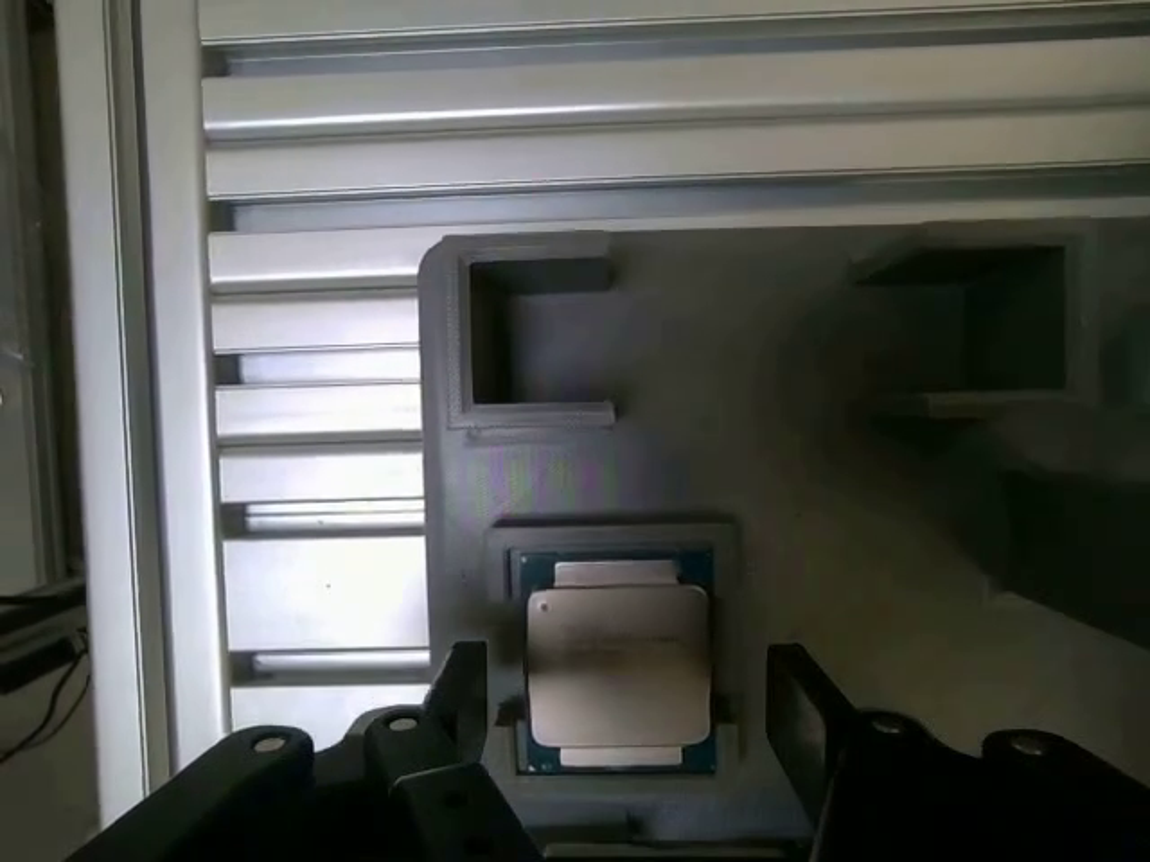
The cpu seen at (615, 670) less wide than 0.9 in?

No.

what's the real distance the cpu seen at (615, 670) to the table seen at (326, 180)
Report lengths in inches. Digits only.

5.6

